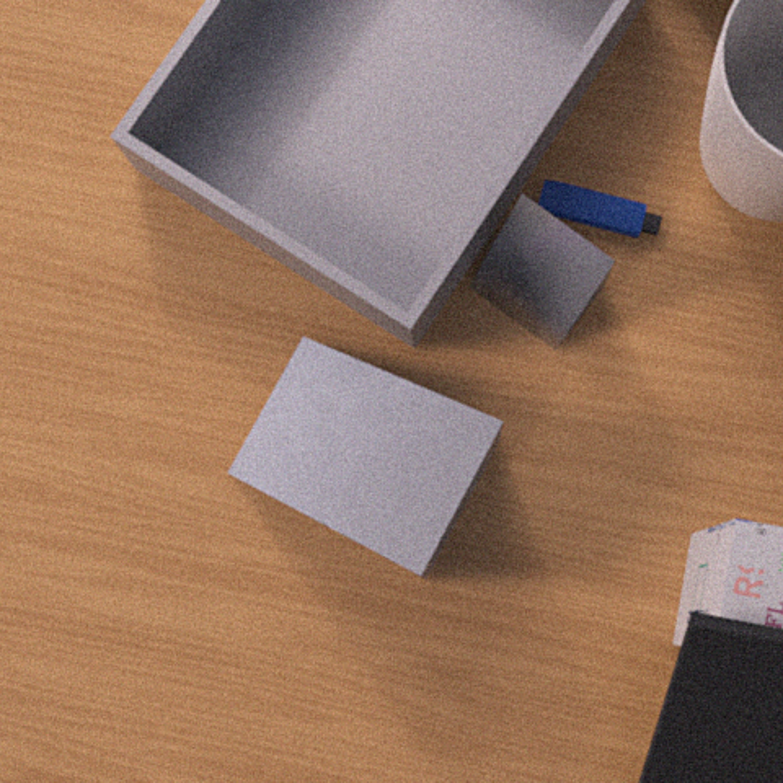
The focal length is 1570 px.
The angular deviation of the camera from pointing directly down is 8 degrees.
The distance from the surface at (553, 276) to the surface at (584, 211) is 0.04 m.
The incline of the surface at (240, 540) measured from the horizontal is 0 degrees.
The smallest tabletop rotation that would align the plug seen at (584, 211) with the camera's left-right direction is 16 degrees.
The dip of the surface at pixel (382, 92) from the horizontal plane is 0 degrees.
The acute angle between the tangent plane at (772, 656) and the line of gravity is 44 degrees.
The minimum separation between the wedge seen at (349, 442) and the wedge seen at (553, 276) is 0.04 m.
